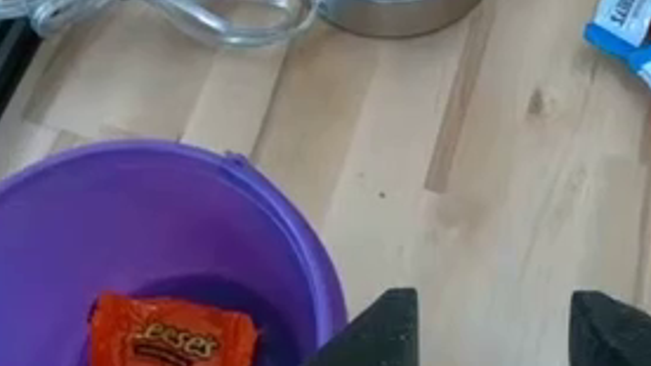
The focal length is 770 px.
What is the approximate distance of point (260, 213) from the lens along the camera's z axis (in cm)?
29.7

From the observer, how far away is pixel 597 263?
381 millimetres

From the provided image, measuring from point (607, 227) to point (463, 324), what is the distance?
0.093 meters

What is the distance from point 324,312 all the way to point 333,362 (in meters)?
0.186

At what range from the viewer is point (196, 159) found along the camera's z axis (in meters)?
0.290

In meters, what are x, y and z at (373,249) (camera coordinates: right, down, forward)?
(0.026, 0.034, 0.393)

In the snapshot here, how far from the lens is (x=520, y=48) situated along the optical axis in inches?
17.04

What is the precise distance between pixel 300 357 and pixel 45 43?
0.232m

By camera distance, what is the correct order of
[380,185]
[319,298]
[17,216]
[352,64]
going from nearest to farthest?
[319,298] → [17,216] → [380,185] → [352,64]

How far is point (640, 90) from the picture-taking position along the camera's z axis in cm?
41.7

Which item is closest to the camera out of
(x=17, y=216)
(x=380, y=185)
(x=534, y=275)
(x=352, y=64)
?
(x=17, y=216)

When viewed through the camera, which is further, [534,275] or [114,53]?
[114,53]

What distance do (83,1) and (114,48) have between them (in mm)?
32

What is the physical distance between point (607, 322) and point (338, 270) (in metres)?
0.303

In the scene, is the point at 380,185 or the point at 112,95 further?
the point at 112,95

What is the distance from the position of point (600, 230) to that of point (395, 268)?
0.110m

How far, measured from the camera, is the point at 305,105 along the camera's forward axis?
1.402 ft

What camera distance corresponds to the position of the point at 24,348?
33.8 cm

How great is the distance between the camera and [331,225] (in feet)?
1.310

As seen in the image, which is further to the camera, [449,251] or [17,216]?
[449,251]

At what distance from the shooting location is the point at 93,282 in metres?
0.361

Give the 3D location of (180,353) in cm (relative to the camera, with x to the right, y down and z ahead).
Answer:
(-6.5, 7.8, 36.1)

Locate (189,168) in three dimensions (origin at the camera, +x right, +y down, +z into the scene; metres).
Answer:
(-0.050, -0.005, 0.297)
